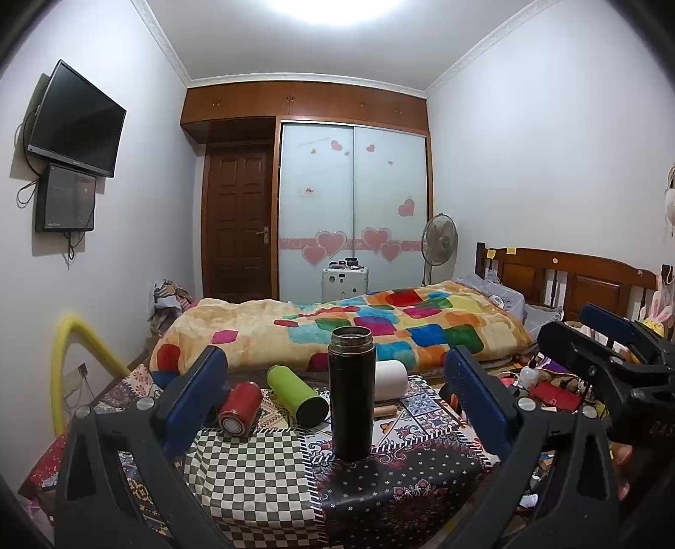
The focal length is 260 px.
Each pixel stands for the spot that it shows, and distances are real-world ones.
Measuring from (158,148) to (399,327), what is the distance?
7.363 ft

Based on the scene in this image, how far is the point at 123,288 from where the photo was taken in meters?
1.292

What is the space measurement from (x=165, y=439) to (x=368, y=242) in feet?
7.954

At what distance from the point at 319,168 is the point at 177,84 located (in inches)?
66.89

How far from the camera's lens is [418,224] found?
248.6 cm

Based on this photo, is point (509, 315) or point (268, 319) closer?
point (268, 319)

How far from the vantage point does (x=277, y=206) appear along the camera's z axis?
2247 mm

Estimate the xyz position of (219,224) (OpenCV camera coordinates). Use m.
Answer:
(-1.353, -0.570, 2.767)

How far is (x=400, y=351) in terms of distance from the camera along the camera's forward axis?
87.1 cm

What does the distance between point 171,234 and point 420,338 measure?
7.571 feet

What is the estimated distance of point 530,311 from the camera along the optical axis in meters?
1.164

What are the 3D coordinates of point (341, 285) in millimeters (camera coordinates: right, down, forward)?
(30, 88, 2052)

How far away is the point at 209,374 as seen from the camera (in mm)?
95

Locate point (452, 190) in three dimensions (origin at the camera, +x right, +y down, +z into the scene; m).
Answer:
(1.038, -0.751, 2.110)

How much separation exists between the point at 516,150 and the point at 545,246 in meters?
0.650

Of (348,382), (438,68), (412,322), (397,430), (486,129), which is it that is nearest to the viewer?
(348,382)

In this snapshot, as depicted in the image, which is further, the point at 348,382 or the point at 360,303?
the point at 360,303

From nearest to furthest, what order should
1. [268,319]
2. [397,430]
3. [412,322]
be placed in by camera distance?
[397,430]
[268,319]
[412,322]

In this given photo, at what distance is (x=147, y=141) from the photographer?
55.84 inches

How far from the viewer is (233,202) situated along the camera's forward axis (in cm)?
275.7

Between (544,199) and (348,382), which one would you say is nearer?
(348,382)

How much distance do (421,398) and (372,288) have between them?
6.532ft

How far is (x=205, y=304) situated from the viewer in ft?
3.326
